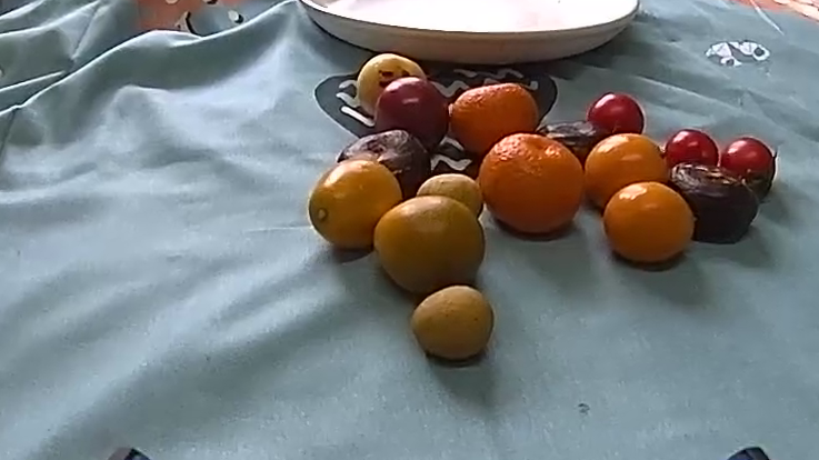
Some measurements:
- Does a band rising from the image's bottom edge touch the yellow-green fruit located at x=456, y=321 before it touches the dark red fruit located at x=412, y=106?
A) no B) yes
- B
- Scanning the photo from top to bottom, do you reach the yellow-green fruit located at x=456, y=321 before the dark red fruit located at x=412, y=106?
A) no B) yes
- A
